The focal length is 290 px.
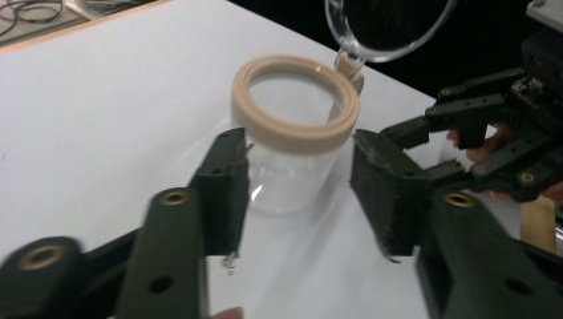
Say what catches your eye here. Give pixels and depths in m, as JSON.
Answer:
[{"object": "jar", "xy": [292, 142], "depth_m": 0.158}]

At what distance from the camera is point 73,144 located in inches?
9.34

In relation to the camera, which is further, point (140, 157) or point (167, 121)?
point (167, 121)

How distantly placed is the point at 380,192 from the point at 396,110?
0.936ft

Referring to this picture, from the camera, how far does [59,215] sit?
0.647ft

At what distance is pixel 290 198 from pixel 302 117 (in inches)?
2.35

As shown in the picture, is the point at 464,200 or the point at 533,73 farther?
the point at 533,73

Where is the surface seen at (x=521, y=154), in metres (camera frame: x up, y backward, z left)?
(0.003, -0.172, -0.144)

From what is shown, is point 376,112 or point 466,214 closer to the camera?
point 466,214

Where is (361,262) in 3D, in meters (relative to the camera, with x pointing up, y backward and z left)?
(-0.076, -0.212, -0.059)

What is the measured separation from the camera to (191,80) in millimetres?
315

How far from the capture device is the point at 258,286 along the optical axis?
0.189m

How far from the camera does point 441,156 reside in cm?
30.3

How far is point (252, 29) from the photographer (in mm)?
409

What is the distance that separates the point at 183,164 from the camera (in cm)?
24.3

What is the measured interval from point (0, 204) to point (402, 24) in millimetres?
290

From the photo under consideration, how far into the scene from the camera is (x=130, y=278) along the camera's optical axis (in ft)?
0.172

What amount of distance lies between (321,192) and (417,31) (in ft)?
0.451
